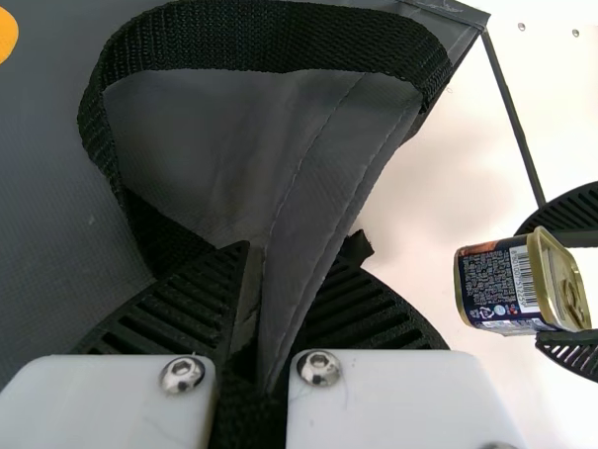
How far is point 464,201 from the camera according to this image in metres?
0.428

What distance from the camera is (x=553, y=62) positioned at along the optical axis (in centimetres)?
56.5

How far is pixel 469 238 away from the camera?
420 mm

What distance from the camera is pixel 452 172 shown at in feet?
1.413

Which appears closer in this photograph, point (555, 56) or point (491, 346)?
point (491, 346)

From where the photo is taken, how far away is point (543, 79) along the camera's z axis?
1.788 feet

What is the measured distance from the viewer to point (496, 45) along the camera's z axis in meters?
0.518

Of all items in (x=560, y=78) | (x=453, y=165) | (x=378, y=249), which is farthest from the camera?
(x=560, y=78)

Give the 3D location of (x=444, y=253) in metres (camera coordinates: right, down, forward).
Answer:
(0.151, 0.030, 0.401)

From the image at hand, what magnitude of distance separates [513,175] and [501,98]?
10.7 centimetres

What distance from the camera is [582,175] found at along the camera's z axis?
534 mm

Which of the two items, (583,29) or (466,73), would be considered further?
(583,29)

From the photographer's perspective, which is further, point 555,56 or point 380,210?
point 555,56

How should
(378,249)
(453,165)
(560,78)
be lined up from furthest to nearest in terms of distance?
1. (560,78)
2. (453,165)
3. (378,249)

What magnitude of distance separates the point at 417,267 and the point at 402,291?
3.1cm

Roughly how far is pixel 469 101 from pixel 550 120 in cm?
15.5

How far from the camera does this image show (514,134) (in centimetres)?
49.1

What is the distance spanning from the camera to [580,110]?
1.868 ft

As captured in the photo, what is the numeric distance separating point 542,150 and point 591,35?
29.5cm

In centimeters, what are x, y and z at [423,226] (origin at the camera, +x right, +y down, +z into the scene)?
(12.8, 0.2, 39.7)

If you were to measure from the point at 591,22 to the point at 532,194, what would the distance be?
38.8cm

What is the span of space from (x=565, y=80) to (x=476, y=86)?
7.94 inches

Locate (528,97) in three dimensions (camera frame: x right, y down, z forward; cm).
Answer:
(31.5, -17.4, 52.2)
